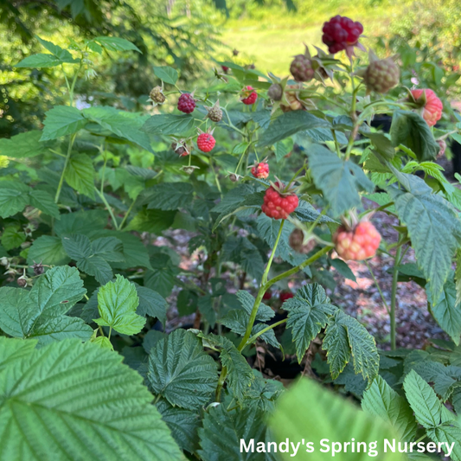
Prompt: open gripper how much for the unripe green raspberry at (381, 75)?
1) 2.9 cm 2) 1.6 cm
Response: 2

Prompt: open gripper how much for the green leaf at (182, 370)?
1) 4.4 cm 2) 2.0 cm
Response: 1

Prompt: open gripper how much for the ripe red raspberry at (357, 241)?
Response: 1.9 cm

